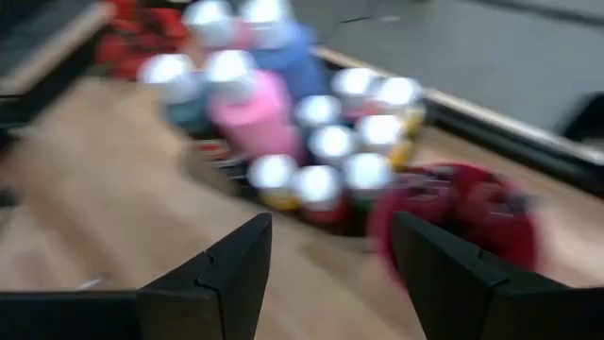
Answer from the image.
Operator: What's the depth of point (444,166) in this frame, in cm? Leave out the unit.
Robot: 16.4
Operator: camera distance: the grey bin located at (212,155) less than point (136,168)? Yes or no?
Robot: Yes
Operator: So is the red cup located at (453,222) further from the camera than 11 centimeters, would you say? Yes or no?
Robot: Yes
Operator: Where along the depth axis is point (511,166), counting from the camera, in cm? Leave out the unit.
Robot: 28.0
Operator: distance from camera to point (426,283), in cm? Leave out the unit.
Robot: 8.2
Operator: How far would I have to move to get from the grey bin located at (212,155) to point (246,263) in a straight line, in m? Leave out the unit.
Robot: 0.197
